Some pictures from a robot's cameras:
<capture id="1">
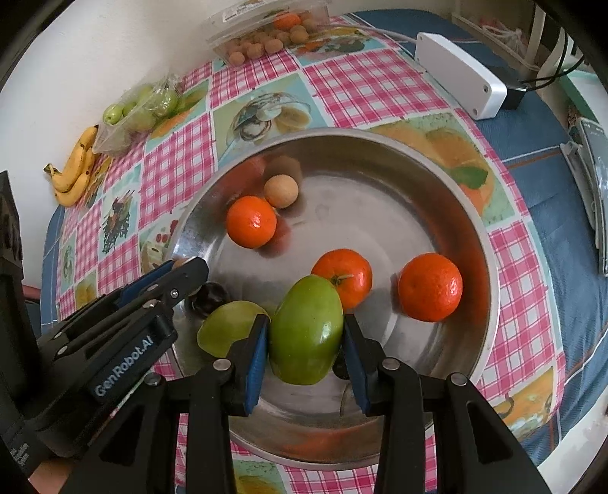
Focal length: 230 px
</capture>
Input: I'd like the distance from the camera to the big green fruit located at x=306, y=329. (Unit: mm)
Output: about 102 mm
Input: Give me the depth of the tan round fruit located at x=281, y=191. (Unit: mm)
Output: about 160 mm
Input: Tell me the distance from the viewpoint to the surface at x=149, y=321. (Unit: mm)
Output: about 74 mm
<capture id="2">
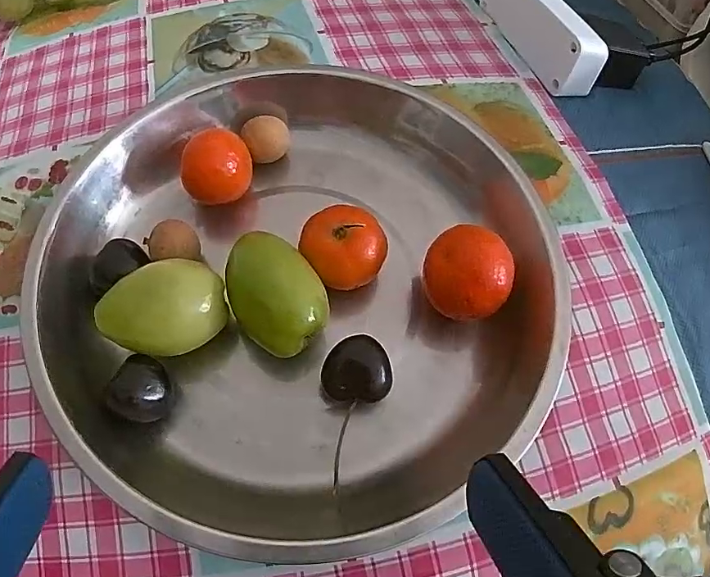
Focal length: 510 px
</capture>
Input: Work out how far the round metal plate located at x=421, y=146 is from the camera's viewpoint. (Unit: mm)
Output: about 253 mm
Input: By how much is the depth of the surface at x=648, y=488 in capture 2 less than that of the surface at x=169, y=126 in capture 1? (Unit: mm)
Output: 61 mm
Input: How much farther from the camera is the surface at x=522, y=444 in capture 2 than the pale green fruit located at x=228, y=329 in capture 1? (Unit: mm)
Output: 31 mm
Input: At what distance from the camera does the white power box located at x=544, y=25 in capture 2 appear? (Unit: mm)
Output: about 294 mm
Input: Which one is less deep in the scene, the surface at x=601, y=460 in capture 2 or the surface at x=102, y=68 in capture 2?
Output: the surface at x=601, y=460 in capture 2
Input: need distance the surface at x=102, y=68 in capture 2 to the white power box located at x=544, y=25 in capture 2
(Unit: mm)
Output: about 303 mm
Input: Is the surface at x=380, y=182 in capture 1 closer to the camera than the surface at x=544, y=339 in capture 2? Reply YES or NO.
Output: YES
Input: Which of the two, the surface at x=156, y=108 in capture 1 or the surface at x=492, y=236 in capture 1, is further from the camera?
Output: the surface at x=156, y=108 in capture 1
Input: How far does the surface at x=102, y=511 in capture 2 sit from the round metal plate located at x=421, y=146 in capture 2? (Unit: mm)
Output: about 228 mm
